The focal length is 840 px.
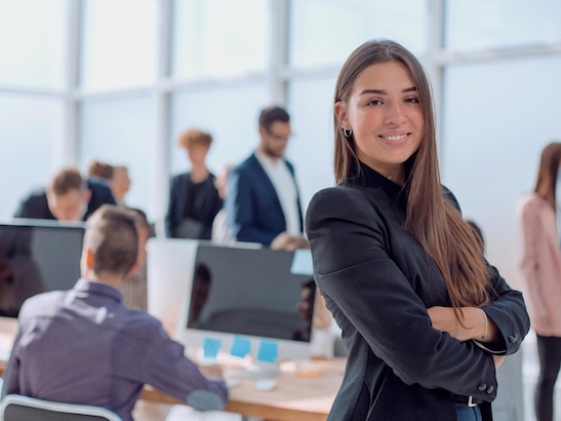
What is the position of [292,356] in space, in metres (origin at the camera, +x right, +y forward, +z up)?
(0.04, 2.76, -0.48)

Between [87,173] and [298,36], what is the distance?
1.79 meters

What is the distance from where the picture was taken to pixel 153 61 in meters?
7.17

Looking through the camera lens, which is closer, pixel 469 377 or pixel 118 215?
pixel 469 377

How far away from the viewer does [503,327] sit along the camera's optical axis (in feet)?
4.60

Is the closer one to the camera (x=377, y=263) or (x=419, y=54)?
(x=377, y=263)

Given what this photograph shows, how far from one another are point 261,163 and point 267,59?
224 cm

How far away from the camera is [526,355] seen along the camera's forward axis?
4774 mm

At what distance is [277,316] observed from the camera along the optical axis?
281cm

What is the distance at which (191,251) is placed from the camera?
10.5ft

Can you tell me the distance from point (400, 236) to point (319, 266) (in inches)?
5.6

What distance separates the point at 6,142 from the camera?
24.9ft

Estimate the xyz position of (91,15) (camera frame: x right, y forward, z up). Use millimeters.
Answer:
(-1763, 7851, 1816)

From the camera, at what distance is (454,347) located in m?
1.31

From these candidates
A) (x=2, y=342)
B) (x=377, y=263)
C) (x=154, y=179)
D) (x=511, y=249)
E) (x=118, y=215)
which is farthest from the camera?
(x=154, y=179)

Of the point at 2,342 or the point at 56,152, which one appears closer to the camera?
the point at 2,342

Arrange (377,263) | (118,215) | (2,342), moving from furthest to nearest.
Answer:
(2,342) > (118,215) > (377,263)

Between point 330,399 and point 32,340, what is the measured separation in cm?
87

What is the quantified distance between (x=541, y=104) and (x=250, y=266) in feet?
8.25

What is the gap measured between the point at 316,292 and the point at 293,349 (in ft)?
0.66

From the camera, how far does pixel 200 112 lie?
6.82 m

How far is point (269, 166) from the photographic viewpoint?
4105 millimetres

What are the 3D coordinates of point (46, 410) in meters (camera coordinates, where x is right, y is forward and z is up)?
(-0.57, 2.05, -0.49)
